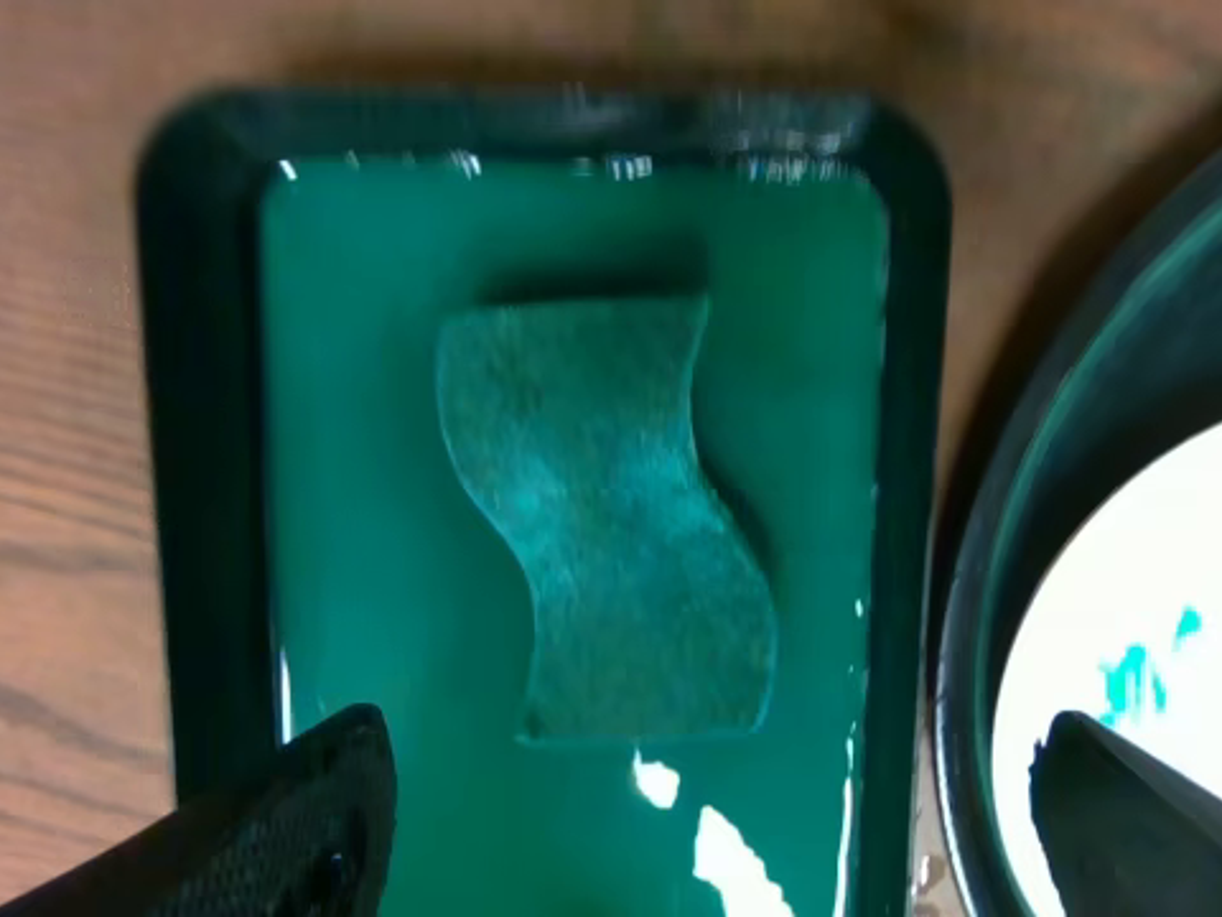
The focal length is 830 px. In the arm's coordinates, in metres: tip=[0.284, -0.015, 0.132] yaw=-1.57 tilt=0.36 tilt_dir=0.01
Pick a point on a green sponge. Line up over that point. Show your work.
Green sponge: pixel (612, 520)
Spot straight below the gripper: (709, 543)
Offset right in the picture ≈ -0.025 m
Offset up in the picture ≈ 0.006 m
Picture right, in the arm's axes = (cos(yaw), sin(yaw)) = (cos(-1.57), sin(-1.57)) = (0.001, -1.000)
Picture up, in the arm's axes = (-sin(yaw), cos(yaw)) = (1.000, 0.001)
Move = offset right · picture right + offset up · picture up = -0.025 · (0.001, -1.000) + 0.006 · (1.000, 0.001) = (0.006, 0.025) m
New position = tip + move = (0.284, -0.015) + (0.006, 0.025) = (0.290, 0.010) m
Distance to move = √(0.006² + 0.025²) = 0.026 m
Lined up already (within 0.02 m)? 0.026 ≥ 0.02, so no
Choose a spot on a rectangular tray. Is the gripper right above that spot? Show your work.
Rectangular tray: pixel (212, 459)
Spot straight below the gripper: (709, 543)
Offset right in the picture ≈ -0.134 m
Offset up in the picture ≈ 0.019 m
Picture right, in the arm's axes = (cos(yaw), sin(yaw)) = (cos(-1.57), sin(-1.57)) = (0.001, -1.000)
Picture up, in the arm's axes = (-sin(yaw), cos(yaw)) = (1.000, 0.001)
Move = offset right · picture right + offset up · picture up = -0.134 · (0.001, -1.000) + 0.019 · (1.000, 0.001) = (0.019, 0.134) m
New position = tip + move = (0.284, -0.015) + (0.019, 0.134) = (0.303, 0.119) m
Distance to move = √(0.019² + 0.134²) = 0.135 m
Lined up (within 0.02 m)? 0.135 ≥ 0.02, so no
